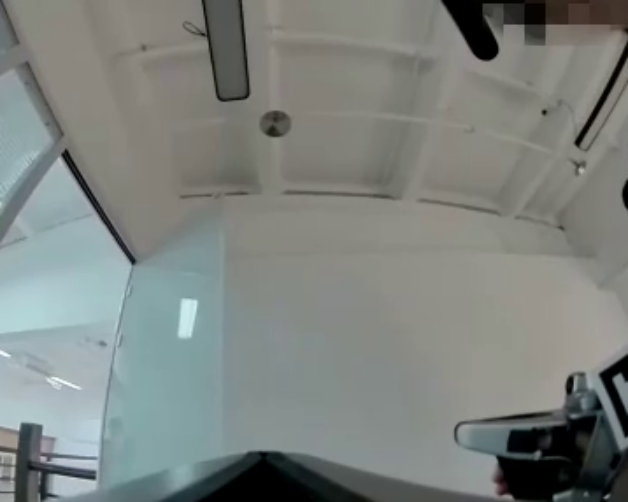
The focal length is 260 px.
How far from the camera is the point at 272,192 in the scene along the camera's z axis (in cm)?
284.7

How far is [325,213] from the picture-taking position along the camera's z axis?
2.70m

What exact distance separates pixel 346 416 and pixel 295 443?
13.34 inches

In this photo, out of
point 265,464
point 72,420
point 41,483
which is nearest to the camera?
point 265,464

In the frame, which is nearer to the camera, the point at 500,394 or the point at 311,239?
the point at 500,394

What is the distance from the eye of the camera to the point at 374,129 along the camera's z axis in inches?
103.82

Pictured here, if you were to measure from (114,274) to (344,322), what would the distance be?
2.07m

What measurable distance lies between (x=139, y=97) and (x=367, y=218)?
2.29 meters

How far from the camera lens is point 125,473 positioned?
694mm

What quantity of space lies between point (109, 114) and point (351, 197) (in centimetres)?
230.0

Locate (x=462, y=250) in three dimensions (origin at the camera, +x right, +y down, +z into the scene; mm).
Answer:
(1441, -56, 2528)

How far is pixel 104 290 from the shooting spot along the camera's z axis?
1898 millimetres

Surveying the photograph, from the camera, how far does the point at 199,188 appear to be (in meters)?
2.79

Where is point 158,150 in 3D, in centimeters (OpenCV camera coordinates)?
(-138.1, -100.7, 222.2)

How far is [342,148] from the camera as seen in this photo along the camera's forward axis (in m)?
2.76

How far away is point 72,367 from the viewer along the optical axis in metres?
2.39

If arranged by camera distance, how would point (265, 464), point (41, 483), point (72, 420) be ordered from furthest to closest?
point (72, 420) → point (41, 483) → point (265, 464)

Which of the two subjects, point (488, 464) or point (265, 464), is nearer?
point (265, 464)

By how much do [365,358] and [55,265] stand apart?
314.5cm

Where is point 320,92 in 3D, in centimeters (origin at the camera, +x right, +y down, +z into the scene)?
(8.7, -141.1, 231.4)

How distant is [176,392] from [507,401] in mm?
2140

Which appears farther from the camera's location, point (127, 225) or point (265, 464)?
point (127, 225)

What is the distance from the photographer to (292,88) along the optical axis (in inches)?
88.74
